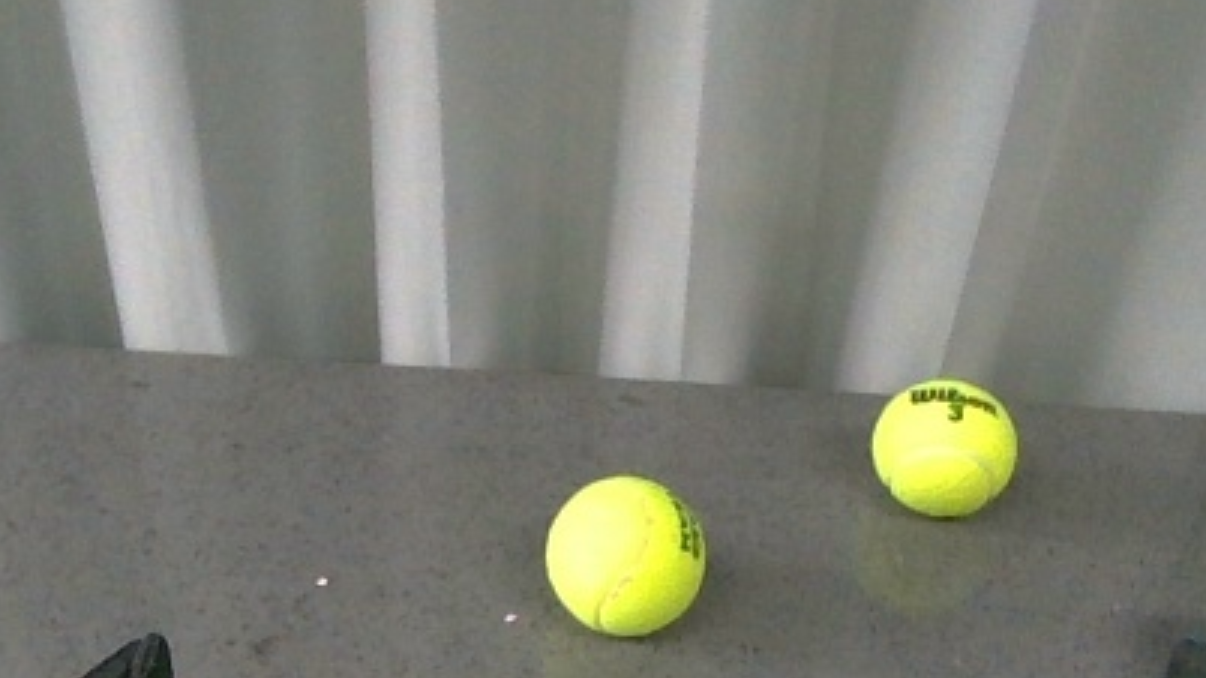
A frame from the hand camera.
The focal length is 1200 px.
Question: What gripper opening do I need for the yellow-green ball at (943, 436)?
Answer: 6.6 centimeters.

